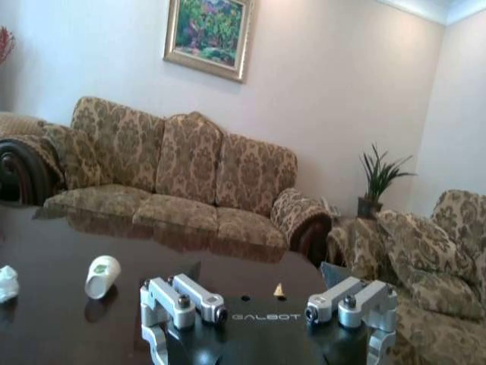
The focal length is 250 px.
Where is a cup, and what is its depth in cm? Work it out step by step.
Location: (101, 275)
Edge pixels: (88, 269), (112, 284)
Size in pixels = √((112 - 88)² + (284 - 269)²) = 28 px
Actual size ≈ 7.9 cm
Depth = focal length × actual size / size in pixels = 250 × 7.9 / 28 = 70.5 cm
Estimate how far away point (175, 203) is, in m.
1.98
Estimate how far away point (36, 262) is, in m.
0.82
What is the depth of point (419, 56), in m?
2.93
